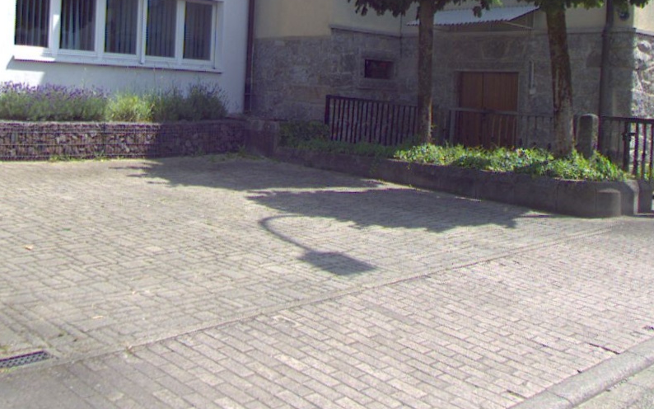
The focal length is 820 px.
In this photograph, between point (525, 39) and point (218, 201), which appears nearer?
point (218, 201)

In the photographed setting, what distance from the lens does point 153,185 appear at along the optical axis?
8.97m

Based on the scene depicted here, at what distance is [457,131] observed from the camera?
47.5ft

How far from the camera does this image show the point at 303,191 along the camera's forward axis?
937 centimetres

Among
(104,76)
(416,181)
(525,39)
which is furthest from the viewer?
(525,39)

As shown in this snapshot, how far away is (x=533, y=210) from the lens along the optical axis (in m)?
9.24

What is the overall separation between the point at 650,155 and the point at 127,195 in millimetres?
6268

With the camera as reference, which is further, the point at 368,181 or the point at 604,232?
the point at 368,181

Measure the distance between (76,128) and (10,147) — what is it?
1.01 m

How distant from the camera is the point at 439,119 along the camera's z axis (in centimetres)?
1217

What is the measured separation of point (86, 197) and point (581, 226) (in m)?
4.84

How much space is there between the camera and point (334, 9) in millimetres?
13576

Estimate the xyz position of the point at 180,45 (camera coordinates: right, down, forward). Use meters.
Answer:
(-2.92, -3.04, 16.00)

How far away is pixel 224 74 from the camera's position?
47.5ft

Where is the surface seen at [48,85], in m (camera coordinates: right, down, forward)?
(-3.84, -1.54, 10.80)

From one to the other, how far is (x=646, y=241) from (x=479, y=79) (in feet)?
21.1

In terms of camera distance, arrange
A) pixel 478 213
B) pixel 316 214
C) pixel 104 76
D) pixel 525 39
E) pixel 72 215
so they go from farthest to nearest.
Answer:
pixel 525 39 → pixel 104 76 → pixel 478 213 → pixel 316 214 → pixel 72 215

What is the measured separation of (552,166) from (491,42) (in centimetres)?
465

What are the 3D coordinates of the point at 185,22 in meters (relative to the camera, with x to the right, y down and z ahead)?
(-2.80, -3.46, 15.86)

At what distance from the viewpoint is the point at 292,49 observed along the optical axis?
46.9ft

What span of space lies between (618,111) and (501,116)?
198 centimetres

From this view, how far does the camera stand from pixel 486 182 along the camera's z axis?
1008cm
